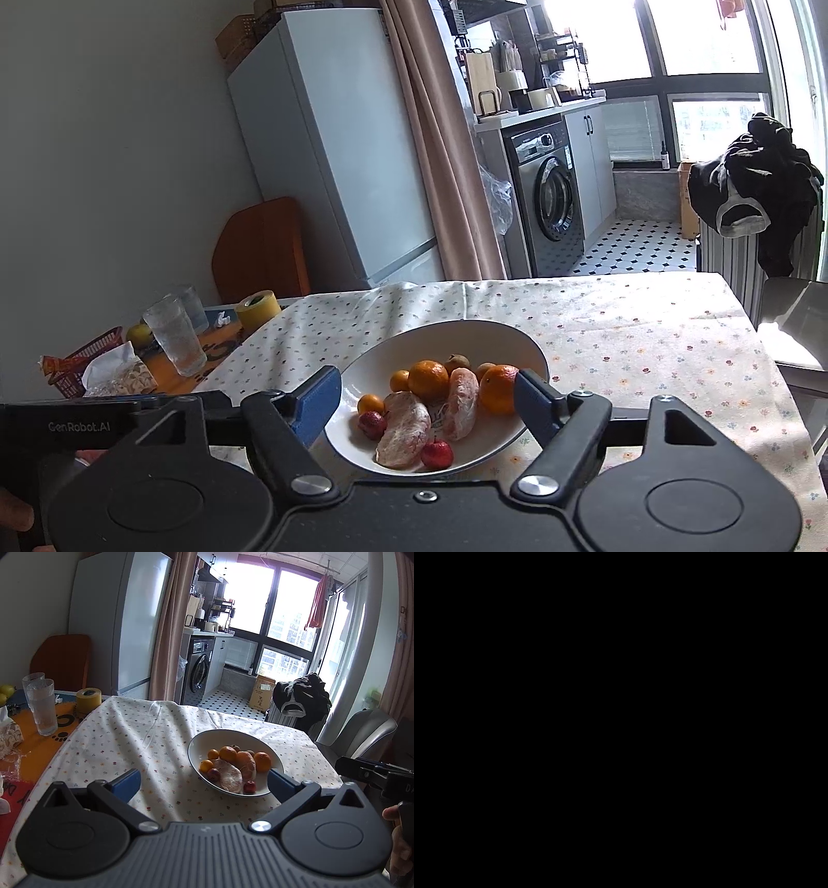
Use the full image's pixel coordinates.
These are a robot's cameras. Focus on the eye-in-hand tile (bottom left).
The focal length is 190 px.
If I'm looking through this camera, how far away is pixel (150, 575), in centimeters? 80.4 cm
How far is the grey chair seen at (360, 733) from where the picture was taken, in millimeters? 961 mm
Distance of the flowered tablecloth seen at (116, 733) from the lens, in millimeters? 422 mm
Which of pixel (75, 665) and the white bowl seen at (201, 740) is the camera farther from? pixel (75, 665)
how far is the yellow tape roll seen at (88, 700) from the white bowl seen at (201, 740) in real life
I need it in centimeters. 33.1 cm
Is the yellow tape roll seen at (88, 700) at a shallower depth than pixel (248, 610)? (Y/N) Y
